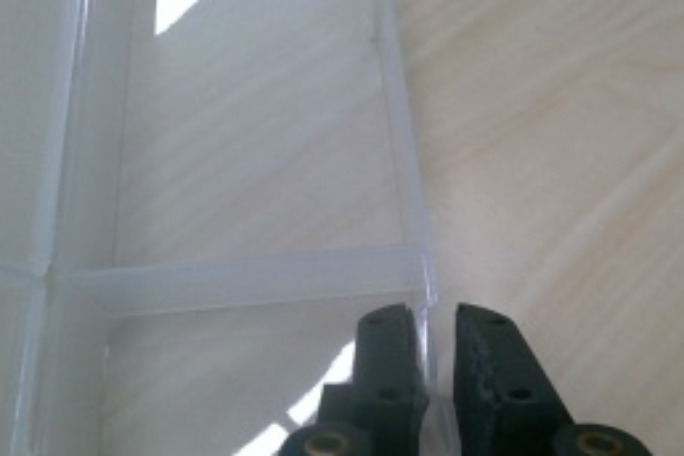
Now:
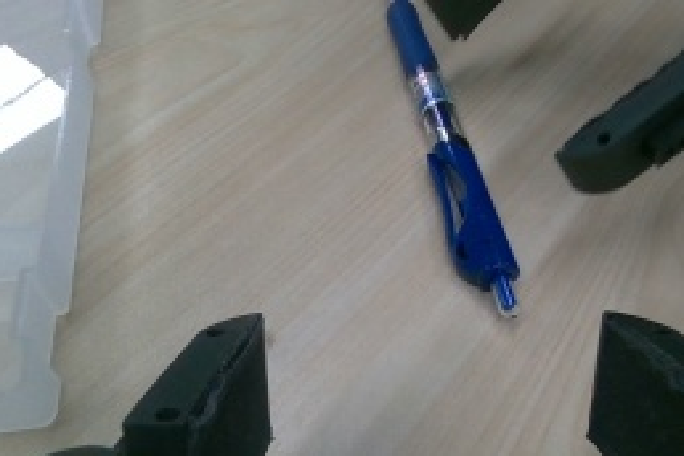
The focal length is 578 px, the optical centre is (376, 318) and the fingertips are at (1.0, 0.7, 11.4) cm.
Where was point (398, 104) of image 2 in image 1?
out of view
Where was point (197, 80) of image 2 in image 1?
[624, 161]
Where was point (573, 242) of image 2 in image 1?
out of view
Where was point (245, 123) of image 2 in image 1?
out of view
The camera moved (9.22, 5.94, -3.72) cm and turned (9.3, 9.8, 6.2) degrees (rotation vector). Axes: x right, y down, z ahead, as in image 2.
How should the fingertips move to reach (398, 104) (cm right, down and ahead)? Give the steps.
Same point in image 1: out of view, so can't triangulate
Depth by eye ≈ 19.7 cm
Right of the camera = (x − centre x) × depth ÷ focal length = (398 − 376) × 19.7 ÷ 578 = 0.7 cm
Down from the camera = (y − centre y) × depth ÷ focal length = (104 − 318) × 19.7 ÷ 578 = -7.3 cm
From the fingertips = (right, down, depth) − fingertips = (0.7, -7.3, 19.7) − (1.0, 0.7, 11.4) = (-0.3, -8.0, 8.3) cm
Between the fingers? no
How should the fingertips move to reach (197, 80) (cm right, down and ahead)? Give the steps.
Same point in image 1: (624, 161)
Lens distortion: small
Corrected for the turn = (624, 161) rotated by (-9.3, -9.8, -6.2) degrees = (496, 245)
Shift in x = 496 − 197 = 299 px
Pixels from centre = 496 − 376 = 120 px
Depth = (focal length × move right − pixels from centre × move ahead) ÷ shift = (578 × 9.22 − 120 × (-3.72)) ÷ 299 = (5329.16 − (-446.4)) ÷ 299 = 5775.56 ÷ 299 = 19.3 cm
Right of the camera = (x − centre x) × depth ÷ focal length = (197 − 376) × 19.3 ÷ 578 = -6.0 cm
Down from the camera = (y − centre y) × depth ÷ focal length = (80 − 318) × 19.3 ÷ 578 = -7.9 cm
From the fingertips = (right, down, depth) − fingertips = (-6.0, -7.9, 19.3) − (1.0, 0.7, 11.4) = (-7.0, -8.6, 7.9) cm
Between the fingers? no
